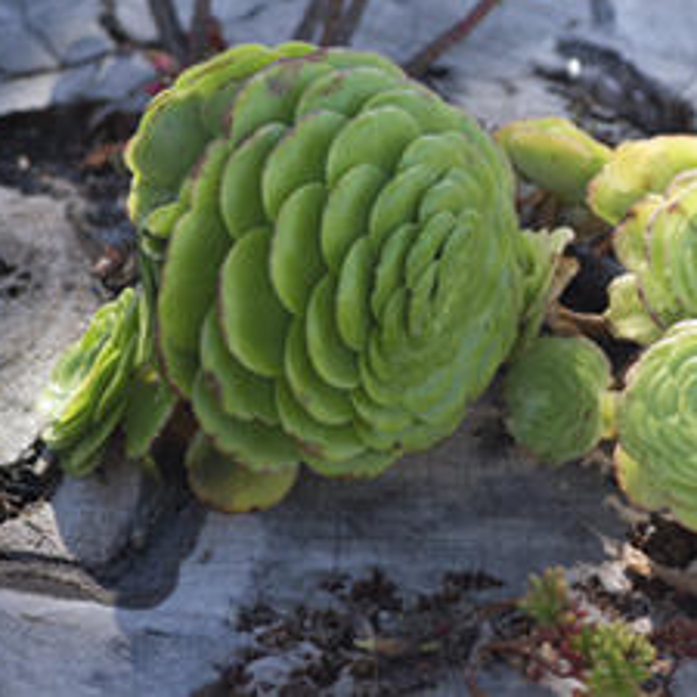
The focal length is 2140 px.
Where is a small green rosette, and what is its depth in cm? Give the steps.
Location: (320, 261)
Edges: (302, 44), (339, 472)
Span in the image = √((339 - 302)² + (472 - 44)²) = 430 px
True span ≈ 12.5 cm
Depth = focal length · true span / span in the image = 2140 · 12.5 / 430 = 62.2 cm
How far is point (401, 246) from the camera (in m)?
0.616
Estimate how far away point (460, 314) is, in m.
0.637
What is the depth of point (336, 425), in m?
0.632
